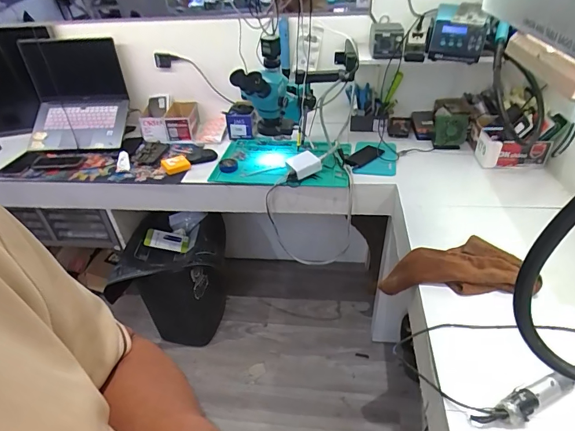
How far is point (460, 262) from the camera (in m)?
0.85
